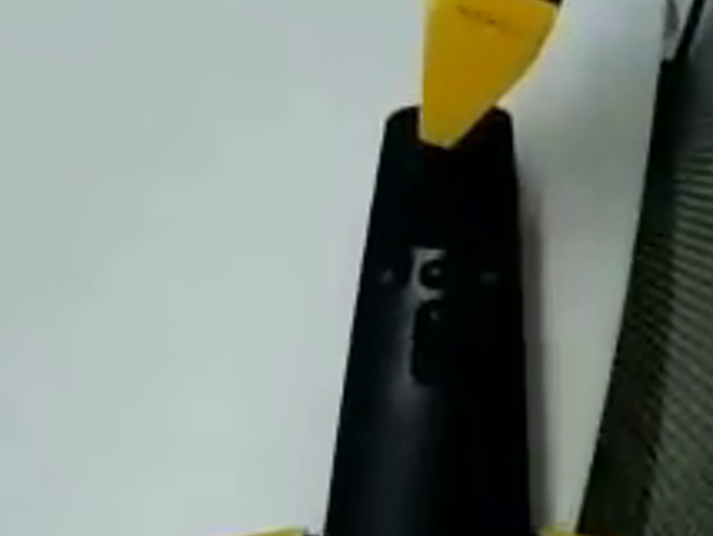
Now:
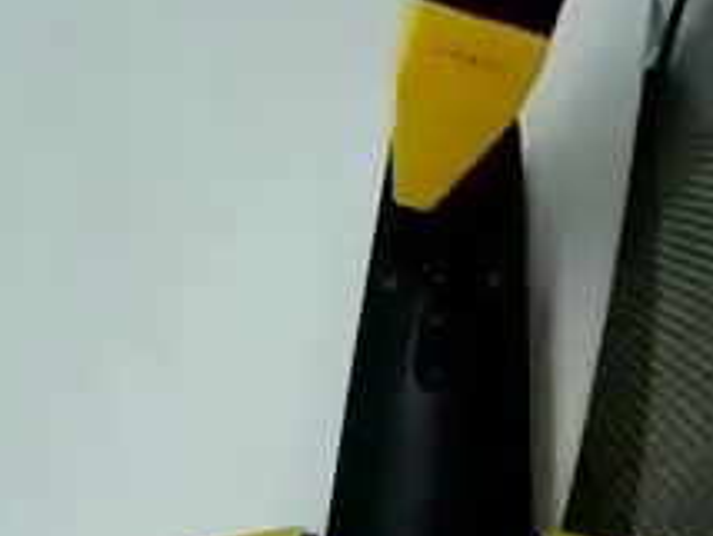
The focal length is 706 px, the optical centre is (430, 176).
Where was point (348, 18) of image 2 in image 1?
[364, 7]
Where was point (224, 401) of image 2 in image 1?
[240, 385]
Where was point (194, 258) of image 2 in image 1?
[211, 243]
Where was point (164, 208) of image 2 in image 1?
[181, 194]
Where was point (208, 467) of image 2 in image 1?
[223, 451]
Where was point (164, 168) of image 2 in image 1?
[181, 155]
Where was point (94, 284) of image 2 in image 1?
[111, 270]
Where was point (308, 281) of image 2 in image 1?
[324, 267]
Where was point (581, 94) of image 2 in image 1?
[596, 84]
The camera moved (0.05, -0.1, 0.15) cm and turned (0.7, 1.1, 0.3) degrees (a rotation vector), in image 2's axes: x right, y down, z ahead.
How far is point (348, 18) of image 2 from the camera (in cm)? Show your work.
In image 1: (364, 7)
Lens distortion: small
Corrected for the turn = (364, 7) rotated by (-0.7, -1.1, -0.3) degrees = (350, 16)
Disparity in x = 350 - 348 = 2 px, too small to triangulate
Depth ≈ 28.3 cm
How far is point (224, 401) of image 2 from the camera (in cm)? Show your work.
In image 1: (240, 385)
Lens distortion: too large to triangulate
Depth ≈ 15.3 cm
